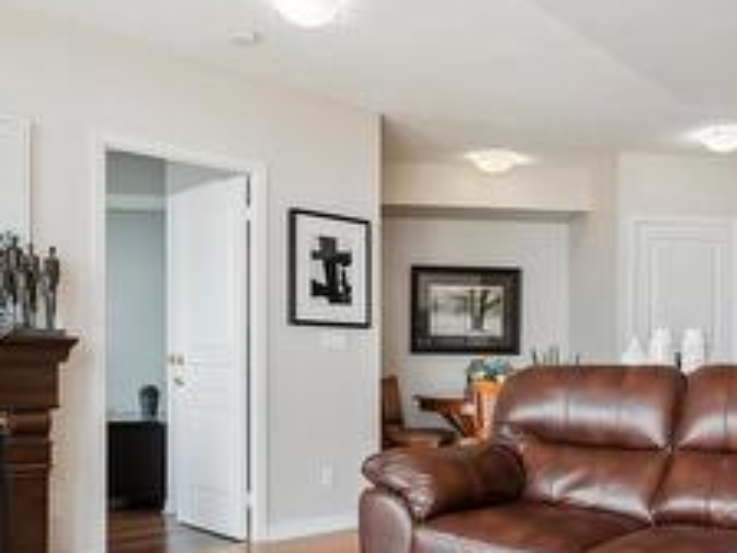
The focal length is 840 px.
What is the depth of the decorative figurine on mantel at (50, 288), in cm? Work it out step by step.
Opposite edges: (51, 246), (48, 330)
Real size ~ 36.8 cm
Size in the image = sqrt((51 - 48)**2 + (330 - 246)**2) = 84 px
Depth = focal length * real size / size in the image = 840 * 36.8 / 84 = 368.0 cm
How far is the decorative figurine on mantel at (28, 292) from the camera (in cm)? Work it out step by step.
Opposite edges: (28, 246), (26, 329)
Real size ~ 35.9 cm
Size in the image = sqrt((28 - 26)**2 + (329 - 246)**2) = 83 px
Depth = focal length * real size / size in the image = 840 * 35.9 / 83 = 363.3 cm
